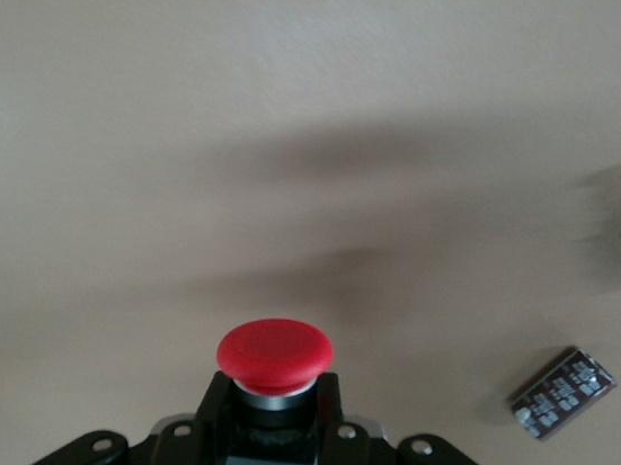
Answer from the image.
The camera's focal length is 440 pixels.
Between point x=271, y=382 and point x=159, y=72, the lens is nearest to point x=271, y=382.
Of point x=126, y=80 and point x=558, y=449, the one sitting further away is point x=558, y=449.
The distance between the lens and point x=509, y=447 is 32.1 centimetres.
The camera is separated from point x=533, y=320 by 28.9 centimetres.
The straight-line distance between point x=271, y=382 and point x=509, y=447 is 27.4 centimetres.
